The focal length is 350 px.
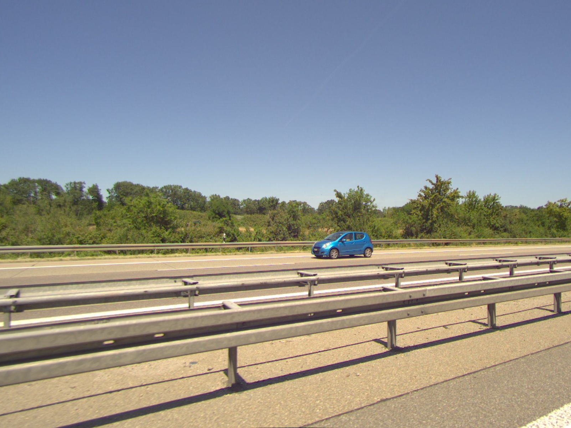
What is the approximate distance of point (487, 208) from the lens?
42.3 meters

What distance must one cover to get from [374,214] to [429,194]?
7.26 m

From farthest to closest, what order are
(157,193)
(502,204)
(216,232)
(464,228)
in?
(502,204) > (464,228) > (216,232) > (157,193)

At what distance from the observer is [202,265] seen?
46.0 feet

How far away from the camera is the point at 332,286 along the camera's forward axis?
28.2ft

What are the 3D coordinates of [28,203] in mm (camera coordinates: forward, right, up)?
(22121, -15810, 623)

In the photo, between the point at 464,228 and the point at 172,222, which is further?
the point at 464,228

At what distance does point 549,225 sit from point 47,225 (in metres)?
58.3

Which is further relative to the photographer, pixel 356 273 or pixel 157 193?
pixel 157 193

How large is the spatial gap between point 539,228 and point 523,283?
52192 mm

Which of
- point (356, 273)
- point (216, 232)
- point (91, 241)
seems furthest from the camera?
point (216, 232)

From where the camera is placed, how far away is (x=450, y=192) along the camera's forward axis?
1430 inches

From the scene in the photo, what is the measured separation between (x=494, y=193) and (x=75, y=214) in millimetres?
44431

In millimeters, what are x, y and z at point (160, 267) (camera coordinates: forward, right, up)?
(13297, -4673, -1928)

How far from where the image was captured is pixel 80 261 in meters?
15.6

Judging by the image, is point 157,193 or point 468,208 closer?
point 157,193

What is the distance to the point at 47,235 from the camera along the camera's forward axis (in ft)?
68.0

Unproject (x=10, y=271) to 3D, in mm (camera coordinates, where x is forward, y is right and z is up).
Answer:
(12234, -9329, -1877)

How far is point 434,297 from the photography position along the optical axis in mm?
4093

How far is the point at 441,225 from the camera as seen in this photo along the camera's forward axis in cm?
3616

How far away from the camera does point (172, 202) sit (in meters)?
24.1

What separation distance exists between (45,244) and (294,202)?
17124 millimetres

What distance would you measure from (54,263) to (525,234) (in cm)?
5096
